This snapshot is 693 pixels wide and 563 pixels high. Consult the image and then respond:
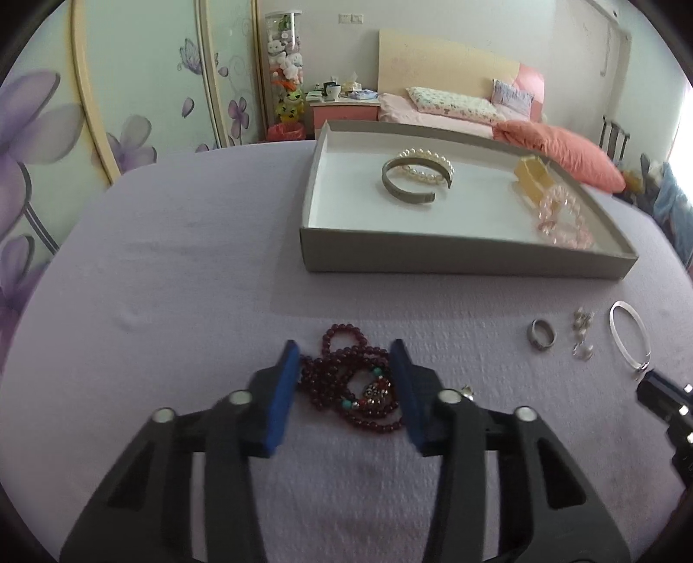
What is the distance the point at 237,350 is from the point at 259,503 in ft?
0.266

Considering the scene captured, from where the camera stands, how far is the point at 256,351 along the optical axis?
13.3 centimetres

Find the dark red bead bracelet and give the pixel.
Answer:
(355, 386)

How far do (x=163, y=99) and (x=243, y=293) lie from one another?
104.4cm

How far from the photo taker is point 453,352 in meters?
0.132

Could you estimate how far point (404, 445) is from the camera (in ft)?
0.337

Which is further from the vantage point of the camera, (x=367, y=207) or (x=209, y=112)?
(x=209, y=112)

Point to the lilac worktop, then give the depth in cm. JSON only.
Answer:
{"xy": [173, 260], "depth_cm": 17.4}

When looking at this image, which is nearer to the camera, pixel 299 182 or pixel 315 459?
pixel 315 459

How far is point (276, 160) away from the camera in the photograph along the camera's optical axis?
0.270m

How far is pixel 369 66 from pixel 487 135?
1038 mm

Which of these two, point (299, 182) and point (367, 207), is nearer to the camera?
point (367, 207)

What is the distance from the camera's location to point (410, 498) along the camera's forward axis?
0.086 meters

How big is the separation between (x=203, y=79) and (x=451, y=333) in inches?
56.09

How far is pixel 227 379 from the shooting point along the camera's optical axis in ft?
0.398

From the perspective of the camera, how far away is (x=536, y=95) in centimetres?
139.9

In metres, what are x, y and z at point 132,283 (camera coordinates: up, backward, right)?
(-0.001, -0.159, -0.167)

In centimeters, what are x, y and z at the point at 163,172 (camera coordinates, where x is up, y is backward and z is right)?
(15.2, -28.0, -25.0)

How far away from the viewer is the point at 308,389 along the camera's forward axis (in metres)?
0.118
